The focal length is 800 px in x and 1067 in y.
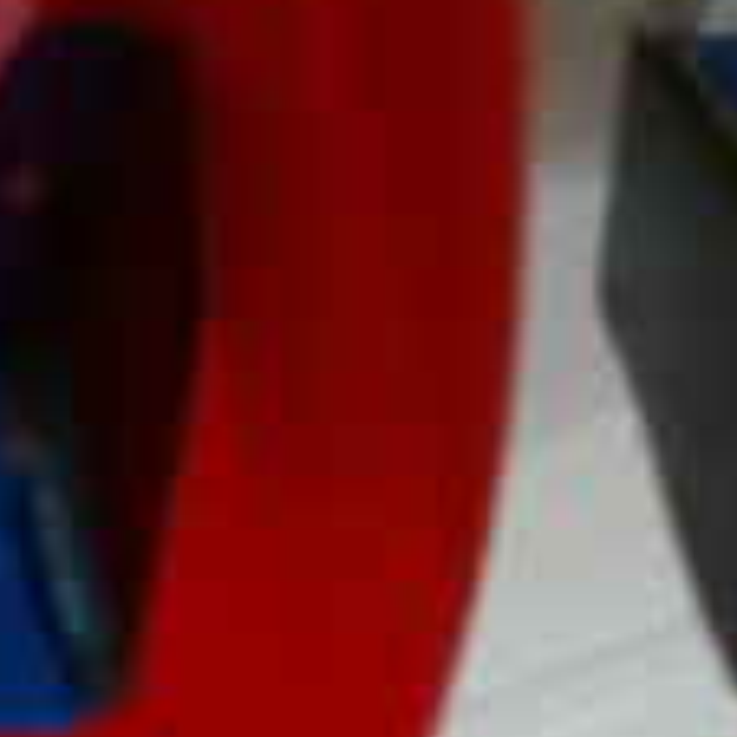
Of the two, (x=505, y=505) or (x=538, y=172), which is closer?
(x=538, y=172)

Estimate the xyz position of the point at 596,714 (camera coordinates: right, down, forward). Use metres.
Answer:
(0.035, 0.039, 0.122)

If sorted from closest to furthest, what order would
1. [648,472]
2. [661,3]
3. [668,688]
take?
[661,3]
[648,472]
[668,688]

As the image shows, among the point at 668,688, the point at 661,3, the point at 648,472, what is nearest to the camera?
the point at 661,3

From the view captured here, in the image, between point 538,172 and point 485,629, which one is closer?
point 538,172

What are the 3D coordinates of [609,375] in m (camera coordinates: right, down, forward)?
(0.026, 0.001, 0.088)

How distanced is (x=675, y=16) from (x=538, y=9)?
0.039 ft

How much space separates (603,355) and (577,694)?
0.163ft

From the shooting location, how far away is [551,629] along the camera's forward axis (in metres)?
0.11

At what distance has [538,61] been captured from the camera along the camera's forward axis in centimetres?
7.0

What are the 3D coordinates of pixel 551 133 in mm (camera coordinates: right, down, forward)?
(17, -16, 73)

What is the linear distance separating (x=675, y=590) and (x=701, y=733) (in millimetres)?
30

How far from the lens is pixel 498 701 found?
119 millimetres

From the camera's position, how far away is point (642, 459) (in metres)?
0.10

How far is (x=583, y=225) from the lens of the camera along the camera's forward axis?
0.08 m

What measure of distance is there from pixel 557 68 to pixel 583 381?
0.03m

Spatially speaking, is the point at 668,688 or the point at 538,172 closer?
the point at 538,172

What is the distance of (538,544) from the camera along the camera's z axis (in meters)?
0.10

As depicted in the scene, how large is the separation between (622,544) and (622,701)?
28mm

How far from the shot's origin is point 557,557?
103mm

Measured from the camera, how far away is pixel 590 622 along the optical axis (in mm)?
110

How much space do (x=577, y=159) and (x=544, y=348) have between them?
17 mm

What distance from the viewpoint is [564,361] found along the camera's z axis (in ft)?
0.28
